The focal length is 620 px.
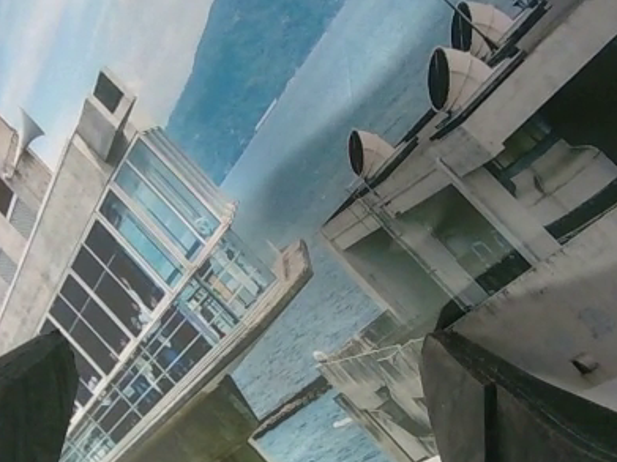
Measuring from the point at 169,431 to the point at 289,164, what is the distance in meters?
0.138

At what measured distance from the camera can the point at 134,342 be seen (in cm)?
22.3

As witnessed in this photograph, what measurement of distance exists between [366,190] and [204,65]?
50 millimetres

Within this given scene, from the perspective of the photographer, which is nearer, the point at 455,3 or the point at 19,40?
the point at 455,3

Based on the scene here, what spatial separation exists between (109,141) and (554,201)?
12.4 centimetres

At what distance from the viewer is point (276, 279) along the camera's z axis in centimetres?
17.2

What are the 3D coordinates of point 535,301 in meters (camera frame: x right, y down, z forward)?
(0.048, 0.015, 0.134)

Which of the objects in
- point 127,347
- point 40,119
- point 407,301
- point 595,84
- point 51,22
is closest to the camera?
point 595,84

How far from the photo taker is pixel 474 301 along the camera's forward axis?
14.2cm

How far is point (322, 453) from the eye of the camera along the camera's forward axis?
0.195 metres

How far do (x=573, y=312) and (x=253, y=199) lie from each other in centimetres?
8.1

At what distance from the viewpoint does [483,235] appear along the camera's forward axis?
13.4 cm

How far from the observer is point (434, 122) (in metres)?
0.129

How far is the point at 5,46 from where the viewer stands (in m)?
0.188

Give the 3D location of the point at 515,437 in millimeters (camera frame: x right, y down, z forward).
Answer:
(32, 32, 97)

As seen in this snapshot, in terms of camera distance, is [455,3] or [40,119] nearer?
[455,3]

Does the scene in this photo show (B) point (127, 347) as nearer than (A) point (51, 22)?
No

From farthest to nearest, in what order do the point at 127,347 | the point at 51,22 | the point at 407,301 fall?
the point at 127,347 → the point at 51,22 → the point at 407,301

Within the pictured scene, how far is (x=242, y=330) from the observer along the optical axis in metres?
0.189

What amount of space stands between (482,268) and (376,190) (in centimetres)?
2.9

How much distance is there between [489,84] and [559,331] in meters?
0.055

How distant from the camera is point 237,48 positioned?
5.71 inches

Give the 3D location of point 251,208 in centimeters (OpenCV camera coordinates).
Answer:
(-1.5, -0.6, 16.5)
